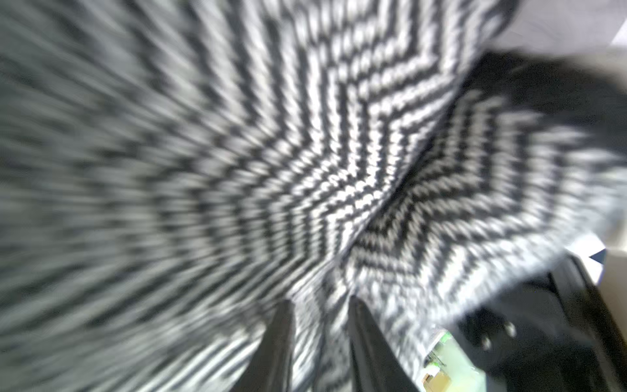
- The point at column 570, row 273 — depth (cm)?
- Depth: 12.8 cm.
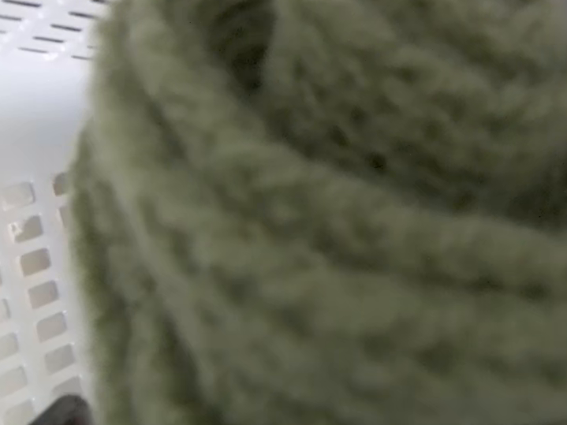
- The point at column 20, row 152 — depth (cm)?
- Depth: 17.9 cm.
